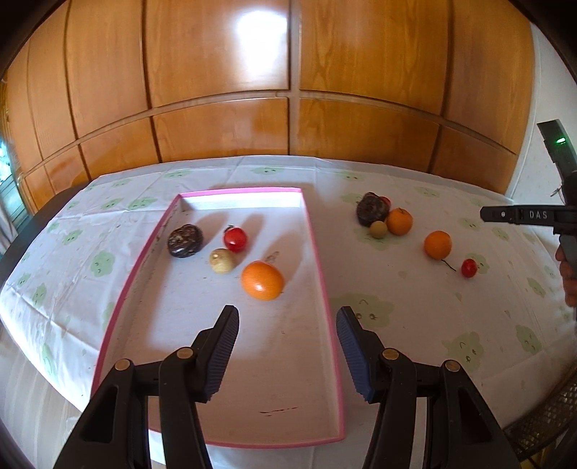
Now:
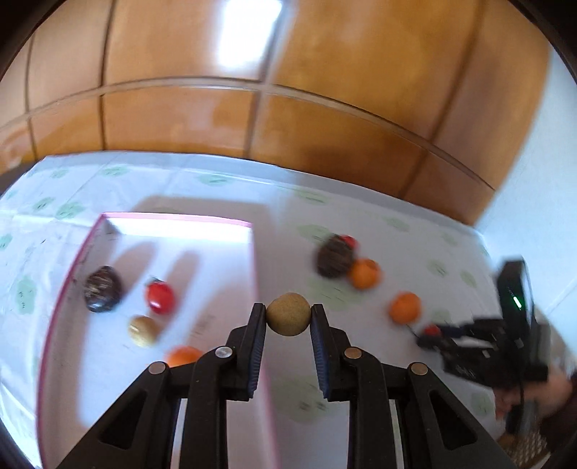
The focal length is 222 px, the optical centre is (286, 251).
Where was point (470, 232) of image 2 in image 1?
[500, 198]
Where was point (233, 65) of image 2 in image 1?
[263, 79]
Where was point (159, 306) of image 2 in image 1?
[236, 244]
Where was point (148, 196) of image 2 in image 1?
[213, 185]
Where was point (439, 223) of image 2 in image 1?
[468, 191]
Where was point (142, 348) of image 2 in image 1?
[220, 276]
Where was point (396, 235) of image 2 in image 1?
[426, 199]
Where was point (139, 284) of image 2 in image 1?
[215, 237]
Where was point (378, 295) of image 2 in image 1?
[414, 239]
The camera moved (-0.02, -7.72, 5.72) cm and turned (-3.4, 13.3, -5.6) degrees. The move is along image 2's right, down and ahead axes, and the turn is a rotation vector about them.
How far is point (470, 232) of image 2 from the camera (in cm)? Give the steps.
In image 1: (500, 198)
Lens distortion: too large to triangulate
Estimated depth ~ 53.3 cm
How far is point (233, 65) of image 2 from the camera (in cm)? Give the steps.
In image 1: (263, 79)
Lens distortion: too large to triangulate
Estimated depth ~ 29.2 cm
